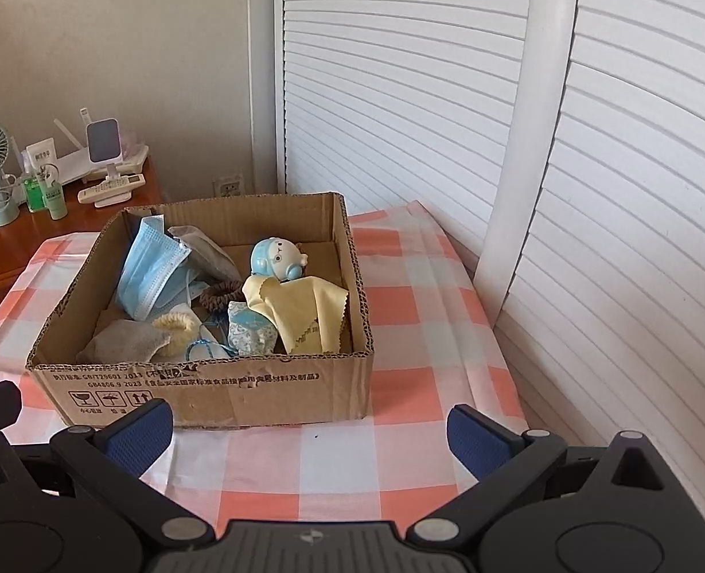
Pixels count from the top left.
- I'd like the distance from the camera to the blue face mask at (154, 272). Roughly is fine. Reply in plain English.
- Close to 36 centimeters.
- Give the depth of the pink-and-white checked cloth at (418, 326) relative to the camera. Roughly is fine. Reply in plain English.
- 41 centimeters from the camera.
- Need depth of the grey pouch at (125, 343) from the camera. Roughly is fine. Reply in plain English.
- That's 31 centimeters.
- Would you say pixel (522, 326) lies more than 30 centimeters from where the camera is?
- Yes
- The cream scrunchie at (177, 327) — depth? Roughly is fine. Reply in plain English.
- It's about 35 centimeters away.
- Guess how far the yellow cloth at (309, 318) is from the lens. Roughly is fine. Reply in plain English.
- About 36 centimeters.
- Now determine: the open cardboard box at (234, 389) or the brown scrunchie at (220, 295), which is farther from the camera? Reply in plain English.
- It would be the brown scrunchie.
